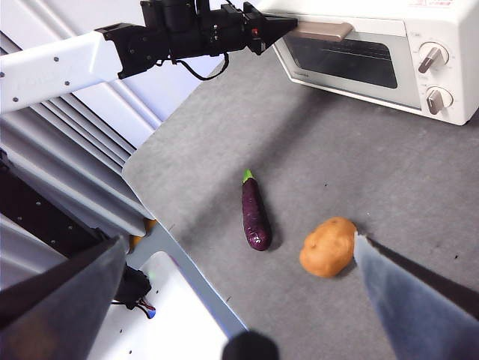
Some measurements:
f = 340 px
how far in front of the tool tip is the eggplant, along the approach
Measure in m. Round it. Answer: 0.40 metres.
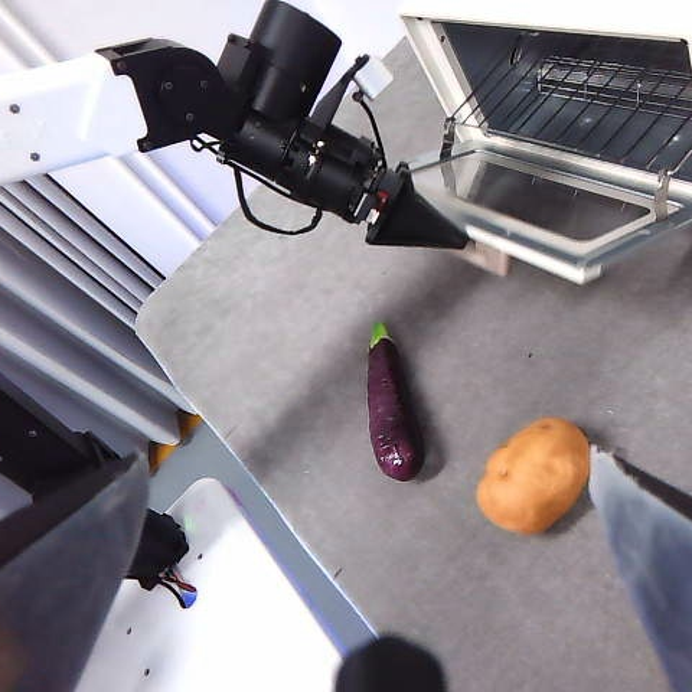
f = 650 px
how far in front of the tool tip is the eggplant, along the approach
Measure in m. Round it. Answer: 0.39 metres.
